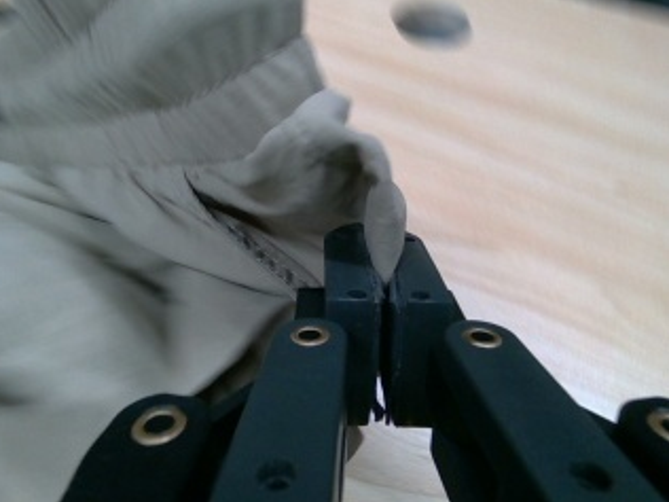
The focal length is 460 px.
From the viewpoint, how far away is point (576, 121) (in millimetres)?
241

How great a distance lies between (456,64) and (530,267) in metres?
0.135

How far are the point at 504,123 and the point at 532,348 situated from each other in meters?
0.122

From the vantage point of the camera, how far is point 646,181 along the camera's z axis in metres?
0.221

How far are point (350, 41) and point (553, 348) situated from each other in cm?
20.2

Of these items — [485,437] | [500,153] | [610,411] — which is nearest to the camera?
[485,437]

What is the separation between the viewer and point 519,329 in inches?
7.01

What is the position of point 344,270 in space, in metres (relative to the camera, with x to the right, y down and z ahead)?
(0.002, 0.004, 0.091)

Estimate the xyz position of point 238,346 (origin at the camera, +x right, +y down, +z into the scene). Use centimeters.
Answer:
(-3.3, 3.2, 15.6)

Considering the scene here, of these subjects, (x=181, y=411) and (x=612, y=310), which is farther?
(x=612, y=310)

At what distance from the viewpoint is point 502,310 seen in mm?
182

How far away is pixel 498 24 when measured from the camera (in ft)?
0.937

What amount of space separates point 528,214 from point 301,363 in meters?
0.171

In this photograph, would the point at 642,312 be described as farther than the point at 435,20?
No

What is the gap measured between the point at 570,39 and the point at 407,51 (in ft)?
0.340

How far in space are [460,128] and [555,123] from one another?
51 mm

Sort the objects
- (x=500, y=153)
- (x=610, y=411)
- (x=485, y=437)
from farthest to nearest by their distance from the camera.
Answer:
(x=500, y=153) > (x=610, y=411) > (x=485, y=437)

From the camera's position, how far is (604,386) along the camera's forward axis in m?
0.167

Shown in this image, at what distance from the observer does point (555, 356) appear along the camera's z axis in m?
0.172

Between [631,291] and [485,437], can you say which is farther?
[631,291]

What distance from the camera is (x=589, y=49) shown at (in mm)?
275

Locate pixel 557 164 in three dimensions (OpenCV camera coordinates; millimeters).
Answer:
(109, -42, 225)

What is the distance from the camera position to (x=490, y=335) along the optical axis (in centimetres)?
7.4
